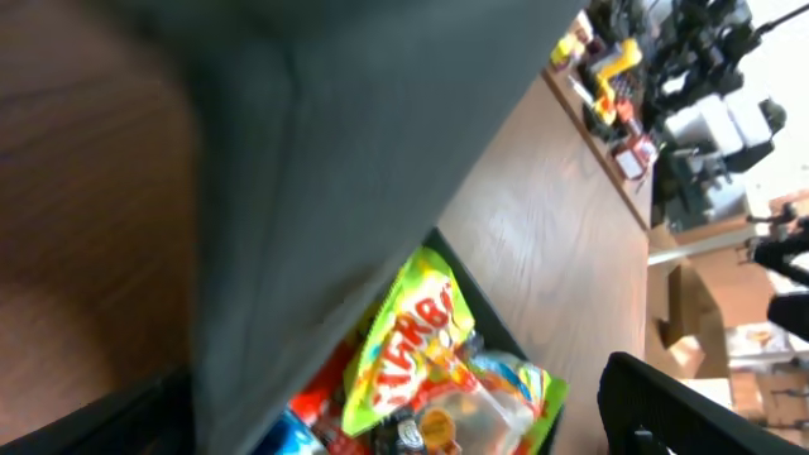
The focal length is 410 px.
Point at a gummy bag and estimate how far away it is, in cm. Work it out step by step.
Location: (422, 326)
Endpoints: (366, 429), (450, 272)
Size in the image = √((450 - 366)² + (429 - 272)²) = 178 px
True size ≈ 10.6 cm
Distance from the camera = focal length · true size / size in the image = 410 · 10.6 / 178 = 24.4 cm
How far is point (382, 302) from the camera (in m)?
0.239
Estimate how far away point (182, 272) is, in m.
0.240
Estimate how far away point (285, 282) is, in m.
0.200
